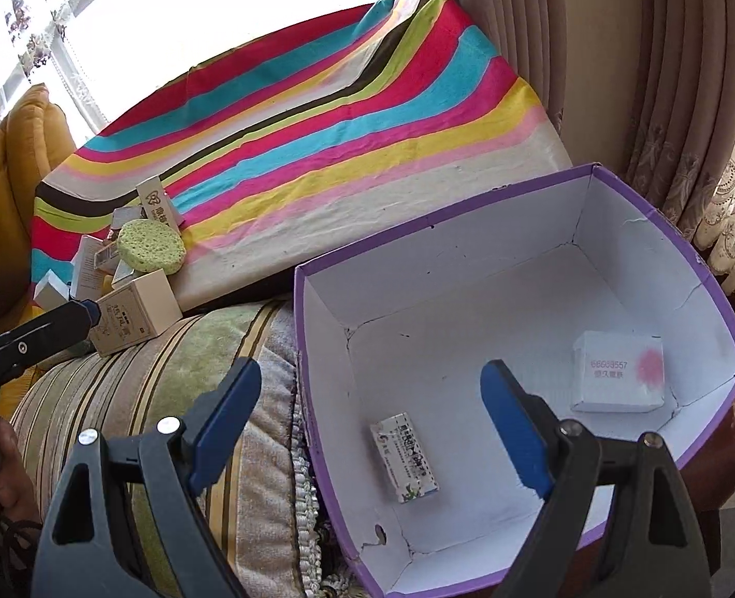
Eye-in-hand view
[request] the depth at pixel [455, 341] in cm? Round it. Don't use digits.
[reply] Twenty-nine centimetres
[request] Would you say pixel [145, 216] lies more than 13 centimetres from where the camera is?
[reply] Yep
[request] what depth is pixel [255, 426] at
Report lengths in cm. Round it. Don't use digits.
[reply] Seventeen centimetres
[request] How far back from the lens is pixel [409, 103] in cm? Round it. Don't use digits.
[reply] Thirty-seven centimetres
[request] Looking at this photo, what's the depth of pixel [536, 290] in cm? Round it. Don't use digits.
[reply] Thirty centimetres
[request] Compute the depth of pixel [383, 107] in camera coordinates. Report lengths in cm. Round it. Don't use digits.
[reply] Thirty-eight centimetres
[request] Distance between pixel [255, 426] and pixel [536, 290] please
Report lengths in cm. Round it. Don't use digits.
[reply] Twenty-eight centimetres
